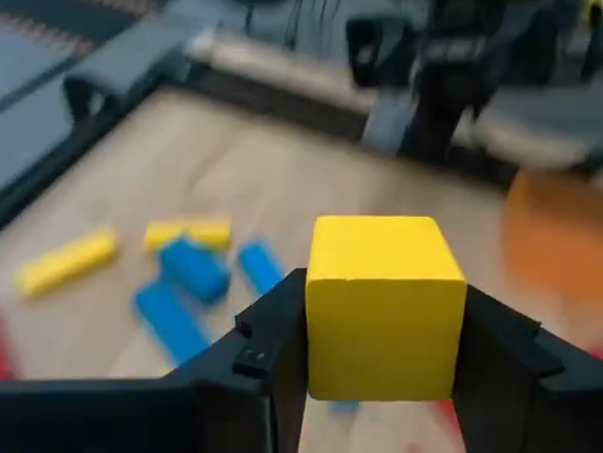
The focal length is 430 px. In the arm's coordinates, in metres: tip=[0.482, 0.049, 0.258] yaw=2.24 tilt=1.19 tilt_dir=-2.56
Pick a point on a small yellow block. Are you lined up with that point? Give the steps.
Small yellow block: at (207, 233)
Where the gripper would land if lowered straight down: (380, 294)
Offset right in the picture: about -0.096 m
Offset up in the picture: about 0.227 m
Picture right, in the arm's axes = (cos(yaw), sin(yaw)) = (cos(2.24), sin(2.24)) = (-0.620, 0.784)
Picture up, in the arm's axes = (-sin(yaw), cos(yaw)) = (-0.784, -0.620)
Move = offset right * picture right + offset up * picture up = -0.096 * (-0.620, 0.784) + 0.227 * (-0.784, -0.620) = (-0.118, -0.216) m
Target = tip + move = (0.482, 0.049) + (-0.118, -0.216) = (0.364, -0.167) m
Distance to move = sqrt((-0.118)^2 + (-0.216)^2) = 0.246 m
Lined up (within 0.02 m)? 0.246 >= 0.02, so no
